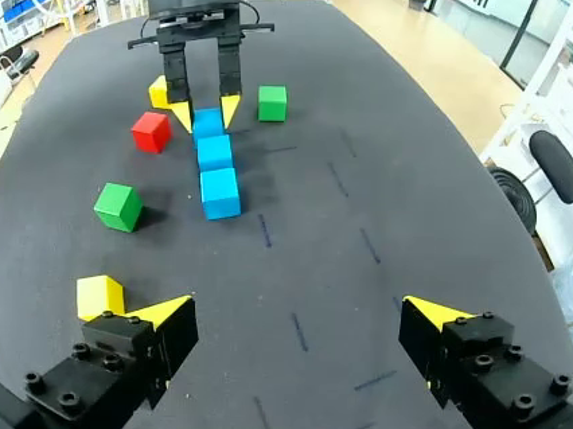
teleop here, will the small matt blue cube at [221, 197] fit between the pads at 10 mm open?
no
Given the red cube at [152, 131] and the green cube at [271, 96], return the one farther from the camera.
the green cube
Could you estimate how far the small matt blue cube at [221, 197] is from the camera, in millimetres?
~216 mm
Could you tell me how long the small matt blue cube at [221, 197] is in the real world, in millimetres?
~40 mm
